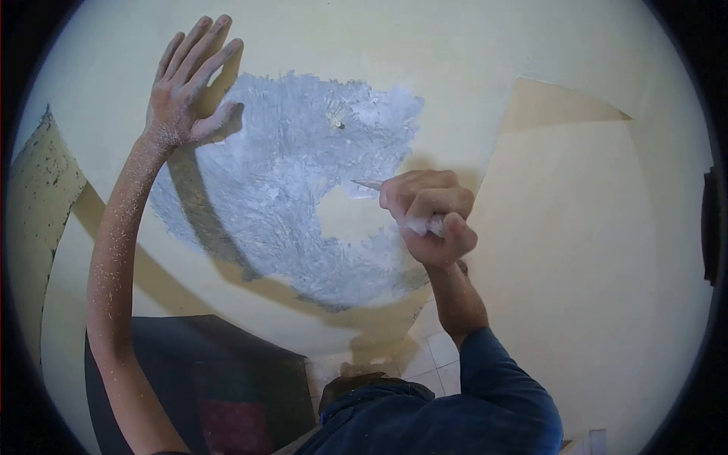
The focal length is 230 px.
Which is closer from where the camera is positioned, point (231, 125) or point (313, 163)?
point (231, 125)

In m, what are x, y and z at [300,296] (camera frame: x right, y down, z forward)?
(-0.194, 0.212, 0.663)

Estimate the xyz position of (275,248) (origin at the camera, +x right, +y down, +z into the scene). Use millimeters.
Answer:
(-186, 47, 461)

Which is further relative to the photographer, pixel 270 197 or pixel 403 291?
pixel 403 291

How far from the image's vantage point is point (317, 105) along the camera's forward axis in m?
0.253

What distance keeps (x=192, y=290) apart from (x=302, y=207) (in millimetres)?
475

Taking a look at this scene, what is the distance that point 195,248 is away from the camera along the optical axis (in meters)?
0.396

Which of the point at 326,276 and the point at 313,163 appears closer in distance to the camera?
the point at 313,163

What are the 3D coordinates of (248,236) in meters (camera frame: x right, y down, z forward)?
(-0.225, 0.020, 0.412)

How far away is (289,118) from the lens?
257 millimetres

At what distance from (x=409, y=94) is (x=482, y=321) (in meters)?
0.353

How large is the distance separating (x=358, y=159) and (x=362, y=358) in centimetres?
181.5

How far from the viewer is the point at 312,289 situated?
0.638m

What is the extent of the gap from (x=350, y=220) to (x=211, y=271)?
1.215ft

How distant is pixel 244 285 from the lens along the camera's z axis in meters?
0.557

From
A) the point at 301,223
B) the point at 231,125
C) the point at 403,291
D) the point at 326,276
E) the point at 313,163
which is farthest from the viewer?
the point at 403,291

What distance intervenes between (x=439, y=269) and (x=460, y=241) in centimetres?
11.8

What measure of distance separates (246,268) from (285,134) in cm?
35.7

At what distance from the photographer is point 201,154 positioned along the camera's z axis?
0.255 metres

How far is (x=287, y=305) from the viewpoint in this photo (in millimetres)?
720

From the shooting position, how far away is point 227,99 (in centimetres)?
21.0

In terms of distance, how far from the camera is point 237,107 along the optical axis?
8.80 inches

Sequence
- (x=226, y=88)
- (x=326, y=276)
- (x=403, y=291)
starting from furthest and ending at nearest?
(x=403, y=291)
(x=326, y=276)
(x=226, y=88)
